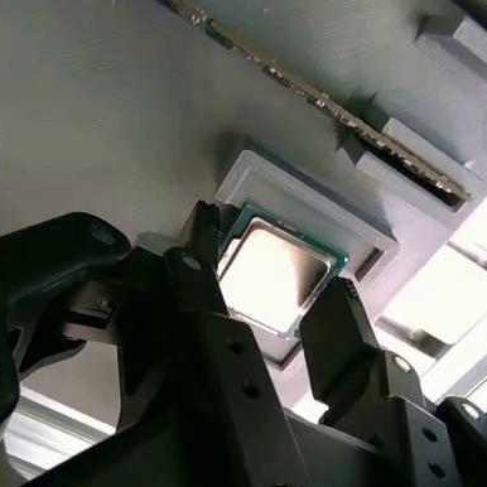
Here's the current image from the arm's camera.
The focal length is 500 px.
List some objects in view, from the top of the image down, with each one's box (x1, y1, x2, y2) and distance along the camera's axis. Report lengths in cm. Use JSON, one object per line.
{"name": "gray metal block", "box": [342, 136, 466, 230], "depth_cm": 13.0}
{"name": "gray metal block", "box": [216, 148, 397, 284], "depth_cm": 14.5}

